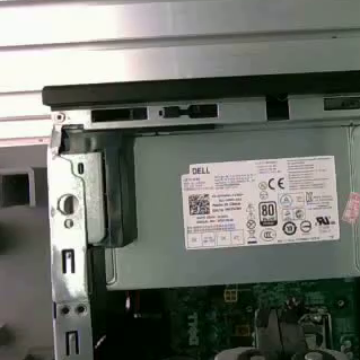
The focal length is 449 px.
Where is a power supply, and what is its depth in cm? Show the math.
Position in the image: (239, 203)
Edge pixels: (136, 211), (354, 198)
Span in pixels = √((354 - 136)² + (211 - 198)²) = 218 px
Real span ≈ 10.9 cm
Depth = focal length × real span / span in pixels = 449 × 10.9 / 218 = 22.5 cm
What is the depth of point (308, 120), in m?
0.219
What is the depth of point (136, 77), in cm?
38.3
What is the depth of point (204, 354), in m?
0.358
